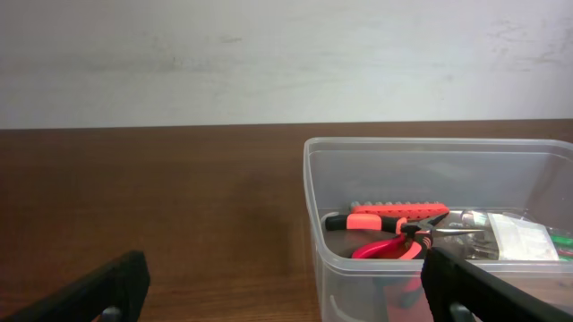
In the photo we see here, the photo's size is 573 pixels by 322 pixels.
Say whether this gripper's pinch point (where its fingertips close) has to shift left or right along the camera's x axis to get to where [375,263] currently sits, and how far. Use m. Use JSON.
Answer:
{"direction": "right", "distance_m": 0.058}

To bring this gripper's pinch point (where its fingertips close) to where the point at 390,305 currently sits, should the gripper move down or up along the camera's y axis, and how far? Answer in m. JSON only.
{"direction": "down", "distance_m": 0.077}

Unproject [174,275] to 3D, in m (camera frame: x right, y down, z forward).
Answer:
(-0.114, 0.115, 0.291)

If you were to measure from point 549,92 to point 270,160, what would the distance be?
0.655 meters

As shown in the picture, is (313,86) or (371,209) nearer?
(371,209)

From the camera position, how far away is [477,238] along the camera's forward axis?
1.026 feet

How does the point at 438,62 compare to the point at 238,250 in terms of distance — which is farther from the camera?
the point at 438,62

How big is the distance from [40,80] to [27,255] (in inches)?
15.78

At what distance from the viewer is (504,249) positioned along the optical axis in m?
0.290

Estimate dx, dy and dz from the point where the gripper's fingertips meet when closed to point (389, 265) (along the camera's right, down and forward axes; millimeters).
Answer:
(67, 33, 90)

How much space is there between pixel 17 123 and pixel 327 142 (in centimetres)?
64.9

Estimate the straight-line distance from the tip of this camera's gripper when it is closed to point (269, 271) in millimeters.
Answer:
218

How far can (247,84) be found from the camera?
0.589 metres

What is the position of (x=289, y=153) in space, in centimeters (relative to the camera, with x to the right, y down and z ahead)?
(0.4, -1.4, 51.6)

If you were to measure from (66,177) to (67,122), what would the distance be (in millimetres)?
217

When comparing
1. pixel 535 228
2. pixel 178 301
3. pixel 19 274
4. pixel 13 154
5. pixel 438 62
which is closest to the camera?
pixel 178 301

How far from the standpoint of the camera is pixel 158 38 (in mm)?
535

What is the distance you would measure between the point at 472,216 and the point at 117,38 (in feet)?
2.078

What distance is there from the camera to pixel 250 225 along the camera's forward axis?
35.5cm

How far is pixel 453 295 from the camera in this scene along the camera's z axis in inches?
3.13

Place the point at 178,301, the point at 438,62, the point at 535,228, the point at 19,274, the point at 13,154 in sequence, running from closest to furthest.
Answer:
the point at 178,301
the point at 19,274
the point at 535,228
the point at 13,154
the point at 438,62

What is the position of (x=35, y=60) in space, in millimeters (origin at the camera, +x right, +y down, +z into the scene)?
(-468, -188, 535)

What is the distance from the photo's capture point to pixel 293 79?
592 mm

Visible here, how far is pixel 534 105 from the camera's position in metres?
0.662

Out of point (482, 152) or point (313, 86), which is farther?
point (313, 86)

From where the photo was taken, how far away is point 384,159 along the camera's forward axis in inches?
13.77

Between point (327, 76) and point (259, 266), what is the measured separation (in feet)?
1.387
